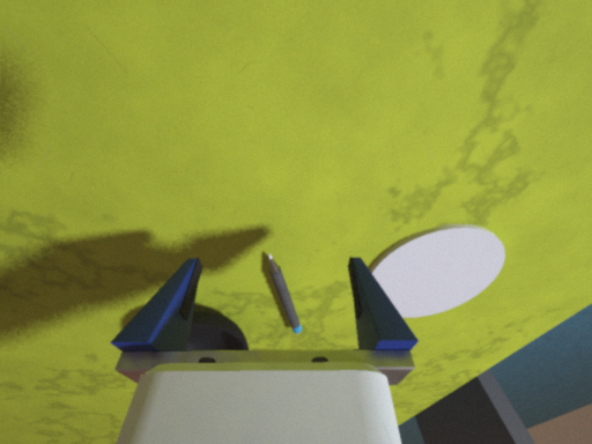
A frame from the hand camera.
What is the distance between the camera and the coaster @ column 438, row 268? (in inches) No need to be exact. 8
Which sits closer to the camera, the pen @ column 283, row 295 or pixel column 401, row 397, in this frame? pen @ column 283, row 295
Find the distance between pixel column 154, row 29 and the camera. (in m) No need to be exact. 0.10
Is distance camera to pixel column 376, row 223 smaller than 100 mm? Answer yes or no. No
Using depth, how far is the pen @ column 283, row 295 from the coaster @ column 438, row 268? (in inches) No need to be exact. 5
